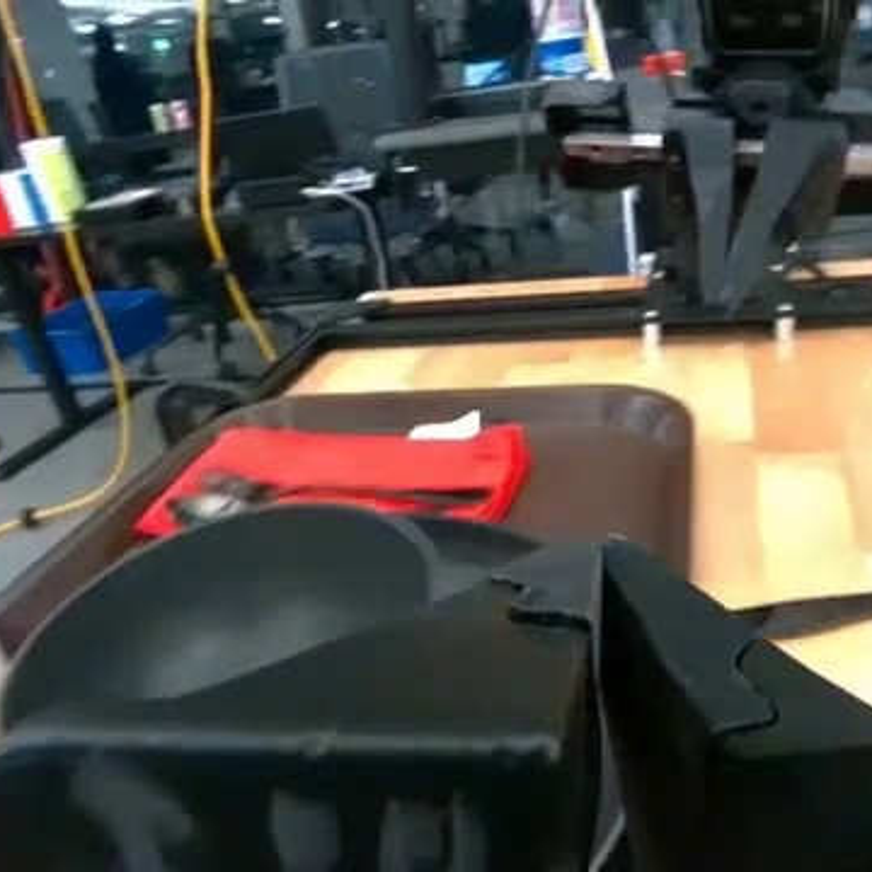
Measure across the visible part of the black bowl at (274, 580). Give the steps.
Physical size ≈ 14.7 cm
Edges: (10, 676), (417, 528)
Size in pixels = √((417 − 10)² + (676 − 528)²) = 433 px
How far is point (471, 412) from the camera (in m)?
0.57
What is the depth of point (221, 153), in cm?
214.5
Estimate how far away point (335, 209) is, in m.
2.05
